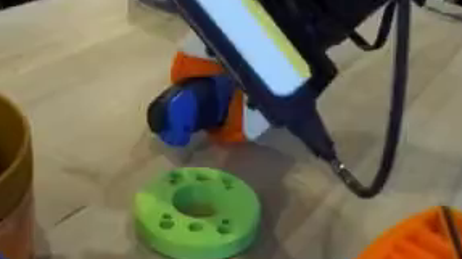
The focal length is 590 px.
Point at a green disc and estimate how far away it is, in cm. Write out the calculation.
Pixel: (197, 206)
Edge pixels: (134, 214), (259, 214)
Size in the image = 259 − 134 = 125 px
Actual size ≈ 8.5 cm
Distance = focal length × actual size / size in the image = 590 × 8.5 / 125 = 40.1 cm
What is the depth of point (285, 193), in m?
0.47
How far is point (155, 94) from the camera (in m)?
0.56
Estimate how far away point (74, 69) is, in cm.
57.7
